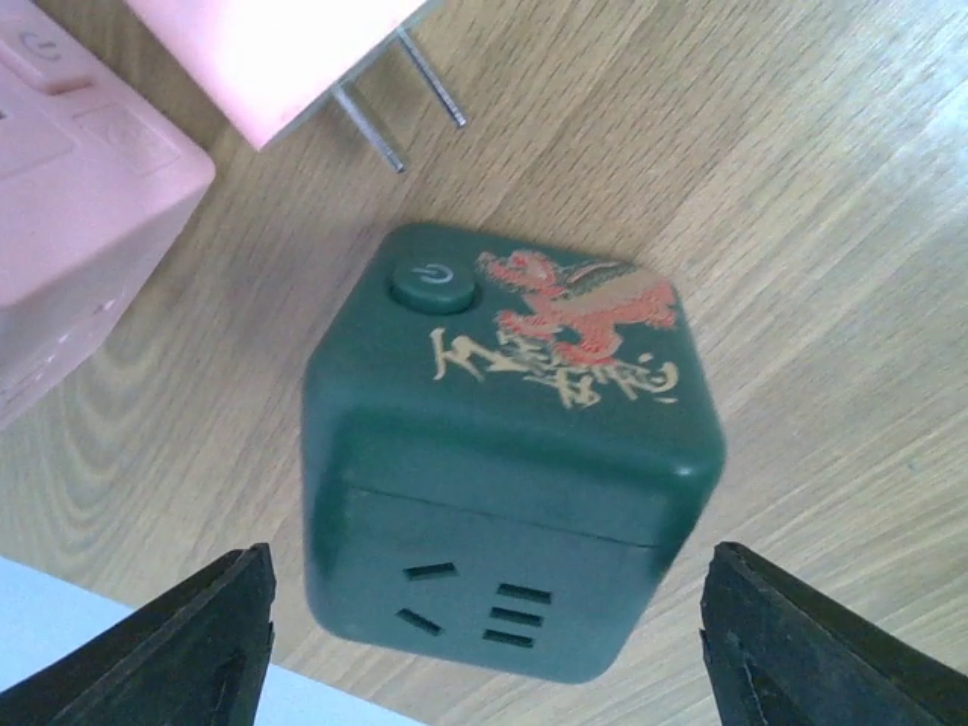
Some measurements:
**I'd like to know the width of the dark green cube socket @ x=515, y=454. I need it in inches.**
~2 in

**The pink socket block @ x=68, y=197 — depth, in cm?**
~8 cm

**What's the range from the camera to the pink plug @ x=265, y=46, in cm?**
~8 cm

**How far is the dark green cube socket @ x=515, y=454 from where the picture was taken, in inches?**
~3 in

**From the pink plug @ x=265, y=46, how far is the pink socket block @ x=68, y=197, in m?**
~0.04 m

